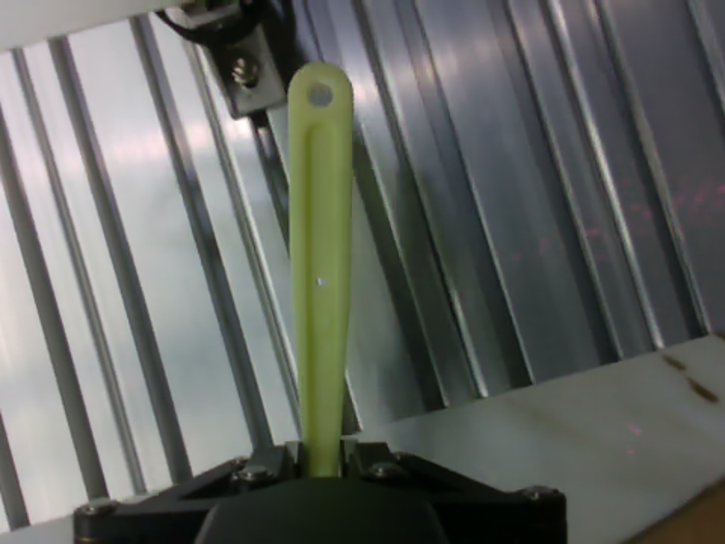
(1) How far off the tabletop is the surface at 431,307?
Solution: 0 mm
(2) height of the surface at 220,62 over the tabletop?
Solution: 22 mm
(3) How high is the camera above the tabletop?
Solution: 309 mm
